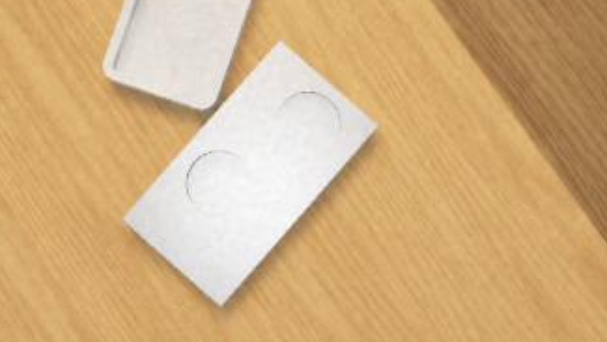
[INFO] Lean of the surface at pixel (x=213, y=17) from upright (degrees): 90°
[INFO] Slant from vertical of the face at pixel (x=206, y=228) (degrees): 90°
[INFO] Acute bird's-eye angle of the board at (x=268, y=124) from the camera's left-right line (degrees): 49°
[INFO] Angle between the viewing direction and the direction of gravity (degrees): 4°
